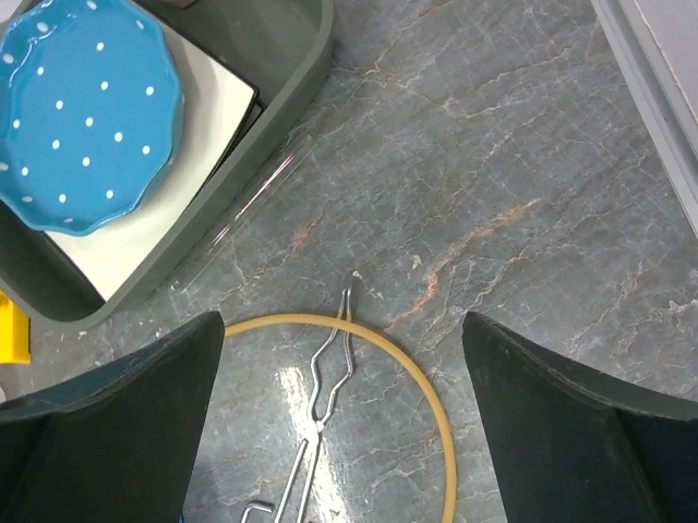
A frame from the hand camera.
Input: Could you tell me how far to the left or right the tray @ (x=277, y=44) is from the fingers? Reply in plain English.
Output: For the tray @ (x=277, y=44): 5.6 cm to the left.
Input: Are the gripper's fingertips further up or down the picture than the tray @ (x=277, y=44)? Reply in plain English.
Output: The gripper's fingertips are further down in the picture.
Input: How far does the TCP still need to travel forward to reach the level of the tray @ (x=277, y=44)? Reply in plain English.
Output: The tray @ (x=277, y=44): 30.1 cm.
